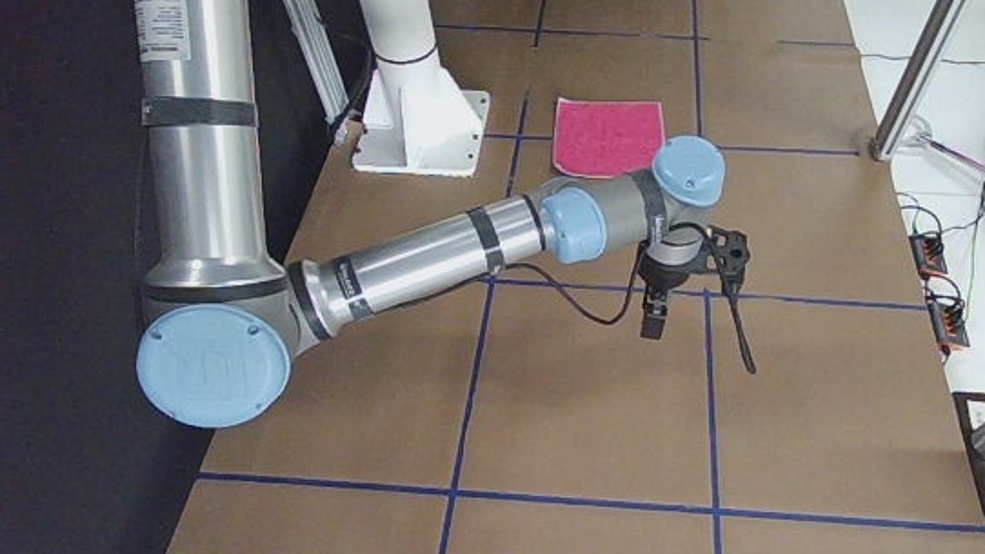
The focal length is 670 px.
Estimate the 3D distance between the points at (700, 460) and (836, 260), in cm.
50.0
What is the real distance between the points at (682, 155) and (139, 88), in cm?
77.7
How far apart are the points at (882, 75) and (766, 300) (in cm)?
93.2
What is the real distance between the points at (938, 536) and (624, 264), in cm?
67.3
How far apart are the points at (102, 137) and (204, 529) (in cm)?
56.6
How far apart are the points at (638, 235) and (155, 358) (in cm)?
45.9
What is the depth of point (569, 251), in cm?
69.3
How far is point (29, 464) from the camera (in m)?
0.815
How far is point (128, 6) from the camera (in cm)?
89.5
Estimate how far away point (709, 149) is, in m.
0.699
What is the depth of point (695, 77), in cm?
160.3
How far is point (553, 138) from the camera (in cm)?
147.1
